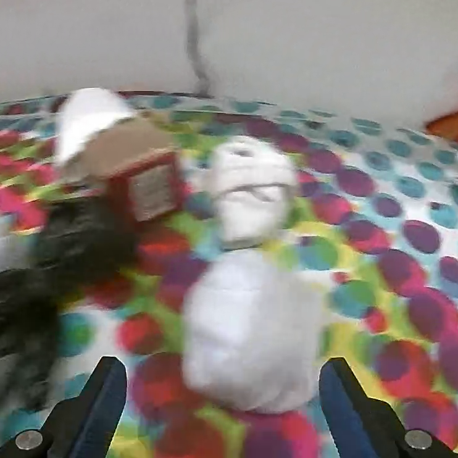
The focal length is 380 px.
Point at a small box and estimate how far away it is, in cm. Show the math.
Location: (131, 158)
Edges: (105, 190), (174, 151)
Apparent size = √((174 − 105)² + (190 − 151)²) = 79 px
True size ≈ 4.0 cm
Distance from the camera = focal length × true size / apparent size = 380 × 4.0 / 79 = 19.2 cm
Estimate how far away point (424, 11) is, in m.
0.214
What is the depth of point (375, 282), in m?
0.185
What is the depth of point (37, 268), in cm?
16.1
